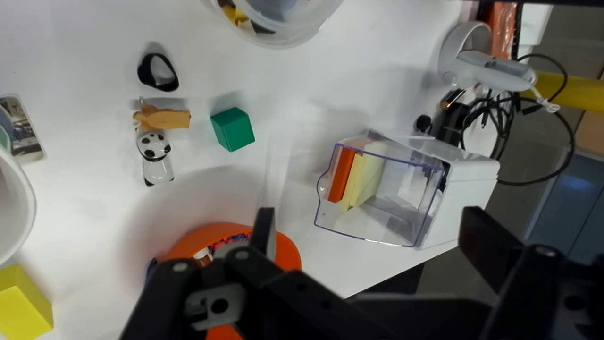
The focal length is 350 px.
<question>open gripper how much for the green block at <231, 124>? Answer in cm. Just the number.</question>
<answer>3.5</answer>
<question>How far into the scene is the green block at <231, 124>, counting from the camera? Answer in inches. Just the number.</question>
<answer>13.0</answer>
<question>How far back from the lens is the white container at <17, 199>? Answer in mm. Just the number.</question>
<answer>199</answer>
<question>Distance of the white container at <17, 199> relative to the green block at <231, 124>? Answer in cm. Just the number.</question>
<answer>17.4</answer>
